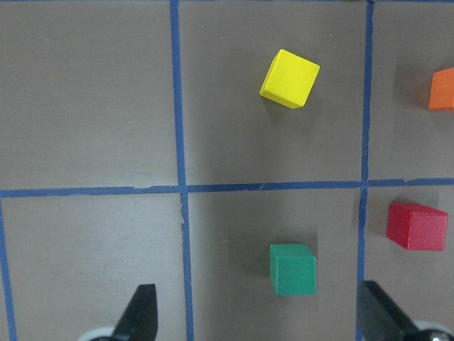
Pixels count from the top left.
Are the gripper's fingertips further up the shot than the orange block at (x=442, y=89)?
No.

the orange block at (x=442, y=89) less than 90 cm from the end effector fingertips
Yes

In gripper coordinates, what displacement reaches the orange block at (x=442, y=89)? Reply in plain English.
Move the gripper 25 cm to the right, 13 cm up and 27 cm forward.

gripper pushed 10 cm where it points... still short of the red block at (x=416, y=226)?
Yes

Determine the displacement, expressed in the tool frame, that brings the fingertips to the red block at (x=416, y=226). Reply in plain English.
Using the gripper's own axes, the move from the fingertips to the red block at (x=416, y=226) is 22 cm to the right, 4 cm down and 24 cm forward.

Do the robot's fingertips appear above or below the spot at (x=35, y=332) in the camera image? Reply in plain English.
In the camera image, the robot's fingertips are above the spot at (x=35, y=332).

